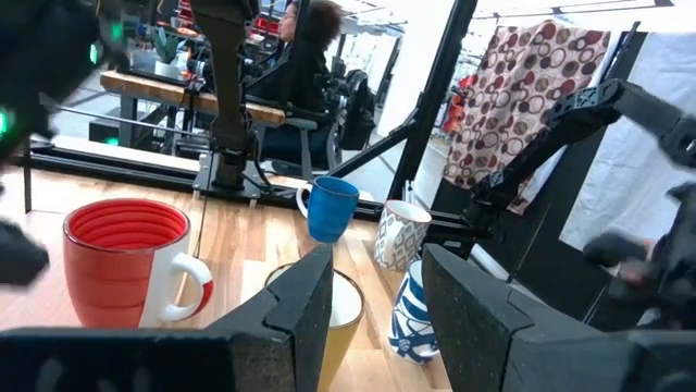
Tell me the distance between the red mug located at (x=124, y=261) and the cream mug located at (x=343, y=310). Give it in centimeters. Somewhere around 17.5 cm.
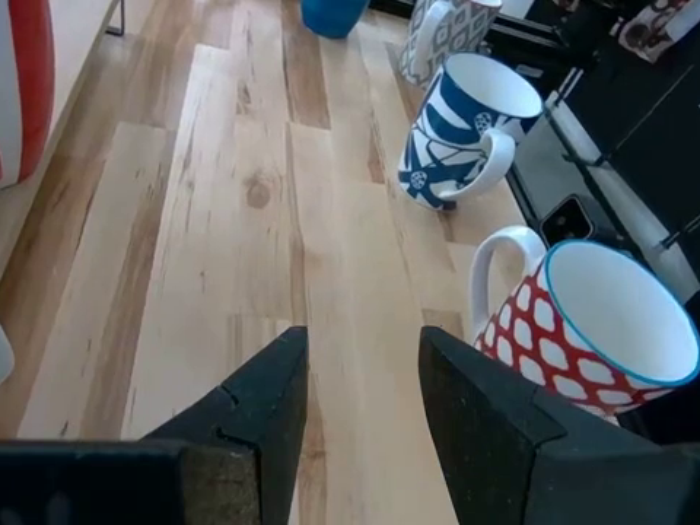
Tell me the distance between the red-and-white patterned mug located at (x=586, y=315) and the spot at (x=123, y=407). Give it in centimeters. Somewhere around 25.3 cm.
